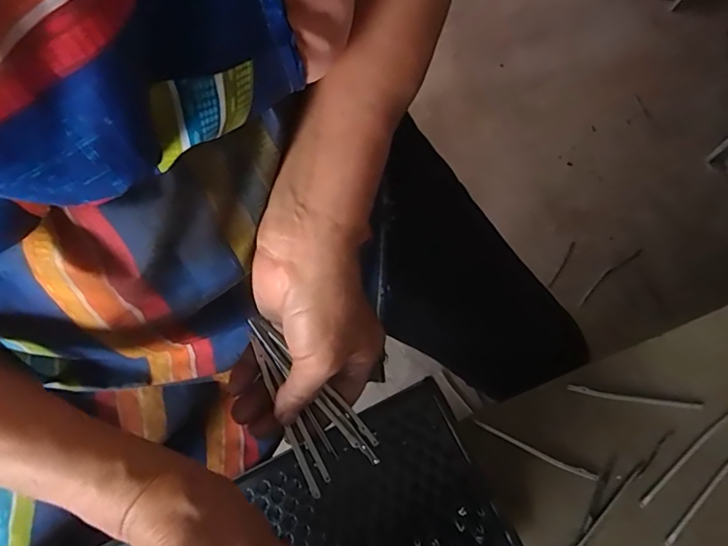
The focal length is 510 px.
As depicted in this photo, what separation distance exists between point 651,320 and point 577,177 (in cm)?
30.1

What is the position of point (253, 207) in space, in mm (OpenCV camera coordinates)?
(-63, -37, 292)

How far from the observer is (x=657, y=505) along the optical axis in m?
0.408

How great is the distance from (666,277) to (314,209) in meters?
0.912

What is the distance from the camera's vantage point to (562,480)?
1.346 feet

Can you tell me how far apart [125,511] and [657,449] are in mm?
392

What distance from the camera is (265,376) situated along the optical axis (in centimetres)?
32.6

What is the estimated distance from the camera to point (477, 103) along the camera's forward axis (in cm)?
103.1

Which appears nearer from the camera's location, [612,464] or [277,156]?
[277,156]

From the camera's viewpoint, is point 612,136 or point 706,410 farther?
point 612,136

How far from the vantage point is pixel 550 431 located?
0.420 metres

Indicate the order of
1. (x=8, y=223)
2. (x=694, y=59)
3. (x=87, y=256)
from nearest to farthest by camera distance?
(x=8, y=223)
(x=87, y=256)
(x=694, y=59)

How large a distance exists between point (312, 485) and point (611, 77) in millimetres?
1009

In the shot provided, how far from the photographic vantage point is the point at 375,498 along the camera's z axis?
33.8 centimetres

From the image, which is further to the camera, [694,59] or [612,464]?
[694,59]

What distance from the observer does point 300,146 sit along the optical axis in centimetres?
28.6

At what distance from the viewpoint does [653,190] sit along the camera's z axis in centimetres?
99.1

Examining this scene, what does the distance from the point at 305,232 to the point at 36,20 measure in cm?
15.9

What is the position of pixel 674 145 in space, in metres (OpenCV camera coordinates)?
(0.598, -0.245, 0.986)

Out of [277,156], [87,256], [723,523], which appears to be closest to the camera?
[87,256]

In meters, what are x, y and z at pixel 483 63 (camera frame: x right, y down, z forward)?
(0.240, -0.420, 1.029)

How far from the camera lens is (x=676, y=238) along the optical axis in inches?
38.64

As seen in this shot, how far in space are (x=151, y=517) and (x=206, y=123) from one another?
0.193 metres
